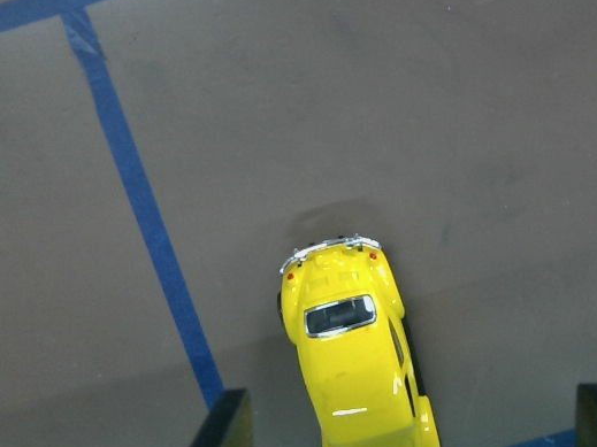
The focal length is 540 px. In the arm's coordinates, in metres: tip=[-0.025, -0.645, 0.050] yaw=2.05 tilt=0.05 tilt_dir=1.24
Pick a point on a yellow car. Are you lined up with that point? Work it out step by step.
Yellow car: at (341, 308)
Going straight down, the gripper lands at: (399, 348)
Gap right in the picture: about -0.021 m
Gap up in the picture: about 0.016 m
Picture right, in the arm's axes = (cos(yaw), sin(yaw)) = (cos(2.05), sin(2.05)) = (-0.461, 0.887)
Picture up, in the arm's axes = (-sin(yaw), cos(yaw)) = (-0.887, -0.461)
Move = gap right * picture right + gap up * picture up = -0.021 * (-0.461, 0.887) + 0.016 * (-0.887, -0.461) = (-0.005, -0.026) m
Target = tip + move = (-0.025, -0.645) + (-0.005, -0.026) = (-0.030, -0.671) m
Distance to move = sqrt((-0.005)^2 + (-0.026)^2) = 0.026 m
Lined up (within 0.02 m)? 0.026 >= 0.02, so no
